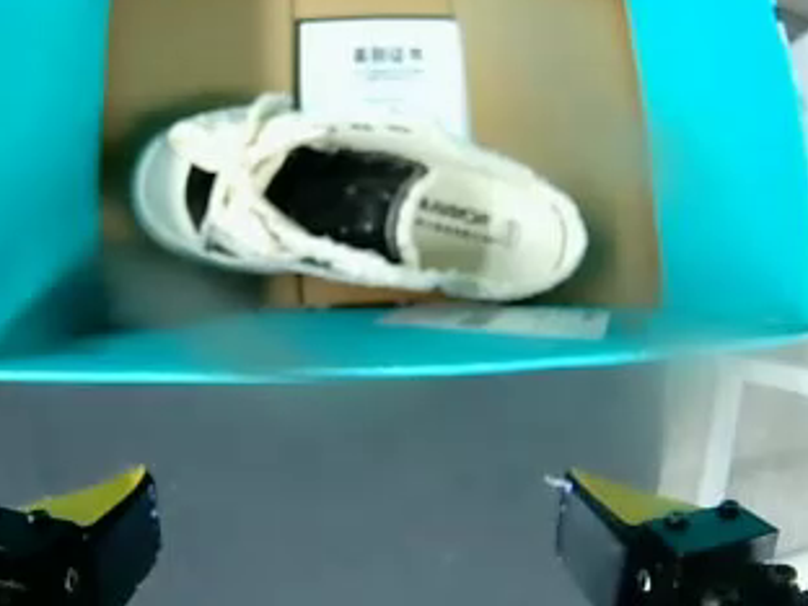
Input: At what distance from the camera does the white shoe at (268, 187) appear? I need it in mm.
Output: 282
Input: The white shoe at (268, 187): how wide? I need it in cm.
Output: 7.9
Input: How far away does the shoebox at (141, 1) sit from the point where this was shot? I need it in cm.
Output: 33.5
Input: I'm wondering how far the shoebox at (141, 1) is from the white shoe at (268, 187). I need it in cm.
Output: 19.8
